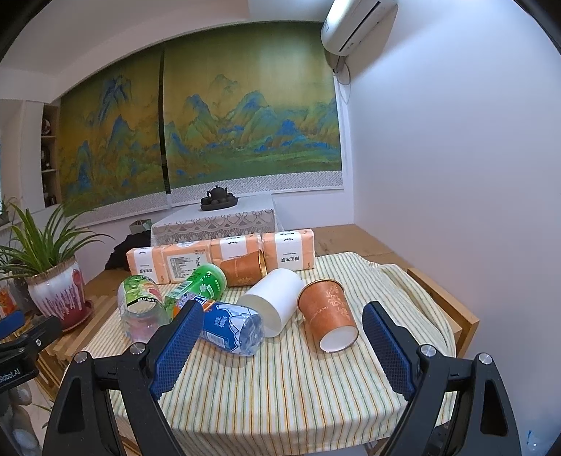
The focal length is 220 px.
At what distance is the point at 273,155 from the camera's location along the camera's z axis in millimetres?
1739

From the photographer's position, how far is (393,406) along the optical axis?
0.502 feet

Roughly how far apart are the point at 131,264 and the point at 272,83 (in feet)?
5.65

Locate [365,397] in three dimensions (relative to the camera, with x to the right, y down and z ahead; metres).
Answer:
(0.091, 0.179, 0.175)

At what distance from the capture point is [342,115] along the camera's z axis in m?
1.67

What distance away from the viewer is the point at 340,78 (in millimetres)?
1547

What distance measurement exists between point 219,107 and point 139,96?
0.80 m

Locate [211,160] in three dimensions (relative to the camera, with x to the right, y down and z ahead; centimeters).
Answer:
(-55.9, -55.6, 171.0)

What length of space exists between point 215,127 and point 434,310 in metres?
1.82

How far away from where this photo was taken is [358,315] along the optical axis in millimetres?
316

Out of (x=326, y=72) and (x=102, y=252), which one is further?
(x=102, y=252)

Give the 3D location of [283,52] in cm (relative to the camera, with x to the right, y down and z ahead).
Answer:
(2.2, -152.2, 149.2)

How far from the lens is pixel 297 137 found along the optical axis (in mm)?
1710

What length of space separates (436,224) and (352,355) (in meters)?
0.91

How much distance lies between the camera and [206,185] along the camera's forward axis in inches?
69.37

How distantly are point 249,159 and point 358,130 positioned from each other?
89.6 cm

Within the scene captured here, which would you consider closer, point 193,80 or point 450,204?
point 450,204

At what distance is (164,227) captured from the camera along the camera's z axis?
1113mm

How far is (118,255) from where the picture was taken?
136.8 centimetres

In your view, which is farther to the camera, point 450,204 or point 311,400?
point 450,204

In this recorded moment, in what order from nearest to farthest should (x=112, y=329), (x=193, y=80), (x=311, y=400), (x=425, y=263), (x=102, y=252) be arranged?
1. (x=311, y=400)
2. (x=112, y=329)
3. (x=425, y=263)
4. (x=193, y=80)
5. (x=102, y=252)

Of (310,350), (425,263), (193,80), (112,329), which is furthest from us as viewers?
(193,80)

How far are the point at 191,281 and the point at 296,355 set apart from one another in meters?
0.21
